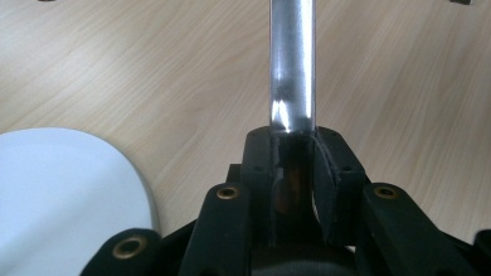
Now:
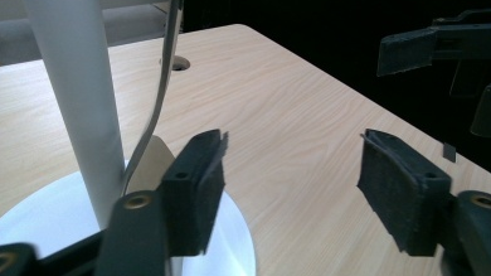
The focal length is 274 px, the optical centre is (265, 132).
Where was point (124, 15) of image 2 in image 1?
out of view
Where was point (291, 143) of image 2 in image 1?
[216, 49]
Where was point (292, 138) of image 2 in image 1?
[218, 42]
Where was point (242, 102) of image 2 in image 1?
[148, 14]
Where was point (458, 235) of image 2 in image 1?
on the gripper
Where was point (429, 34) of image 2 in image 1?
moved
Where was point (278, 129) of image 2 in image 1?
[199, 35]
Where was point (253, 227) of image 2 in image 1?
[160, 181]
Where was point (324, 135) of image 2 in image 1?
[265, 24]
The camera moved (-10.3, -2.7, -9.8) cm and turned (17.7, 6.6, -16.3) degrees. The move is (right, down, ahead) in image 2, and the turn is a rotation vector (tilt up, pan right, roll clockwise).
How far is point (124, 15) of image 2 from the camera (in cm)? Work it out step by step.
Match in image 1: out of view, so can't triangulate
Depth by eye ≈ 164.0 cm
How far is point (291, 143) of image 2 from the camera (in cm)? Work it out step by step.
Match in image 1: (216, 49)
Lens distortion: small
Without the rotation = (216, 49) rotated by (-17.7, -6.6, 16.3) degrees = (199, 120)
Disparity in x = 199 − 291 = -92 px
Pixels from centre = 199 − 265 = -66 px
Depth = (focal length × move right − pixels from centre × move ahead) ÷ disparity = (274 × (-10.3) − (-66) × (-9.8)) ÷ (-92) = (-2822.2 − 646.8) ÷ (-92) = -3469 ÷ (-92) = 37.7 cm
